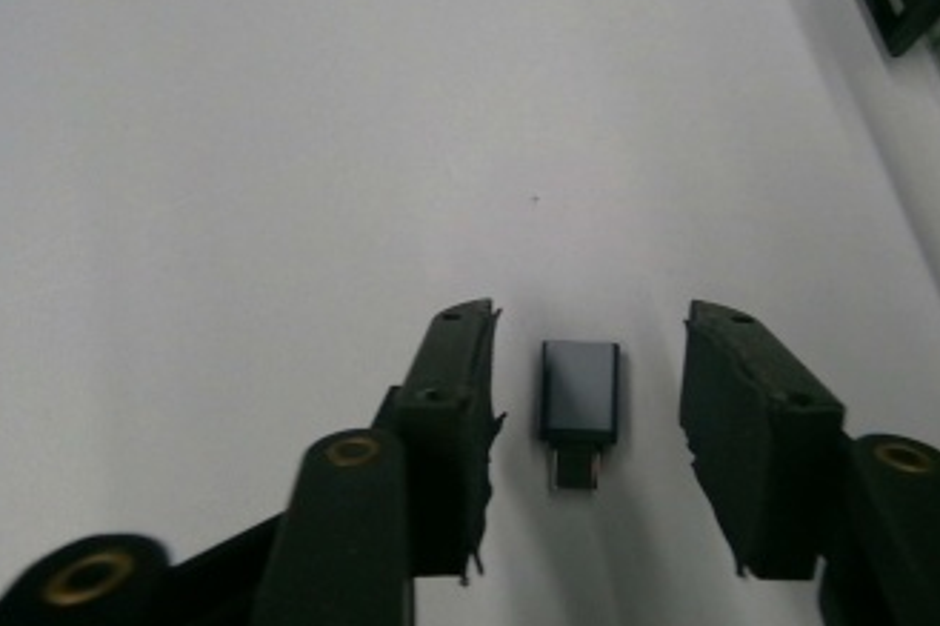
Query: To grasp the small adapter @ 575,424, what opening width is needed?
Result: 0.013 m
